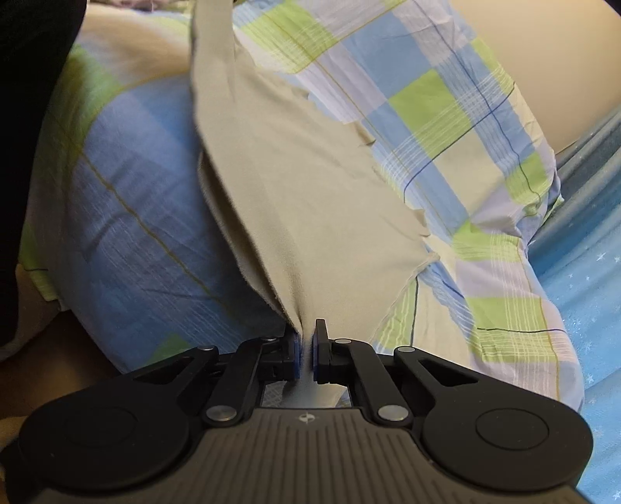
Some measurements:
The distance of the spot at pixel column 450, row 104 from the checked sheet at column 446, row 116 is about 0.034 m.
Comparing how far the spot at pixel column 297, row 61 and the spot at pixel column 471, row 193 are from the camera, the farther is the spot at pixel column 471, row 193.
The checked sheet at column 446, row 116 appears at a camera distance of 0.578 m.
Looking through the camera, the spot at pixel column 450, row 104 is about 0.562 m away.
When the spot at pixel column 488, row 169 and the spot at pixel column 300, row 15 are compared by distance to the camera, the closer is the spot at pixel column 300, row 15.
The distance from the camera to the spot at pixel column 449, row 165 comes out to 0.623 m.
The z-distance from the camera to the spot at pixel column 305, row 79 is 0.554 m.
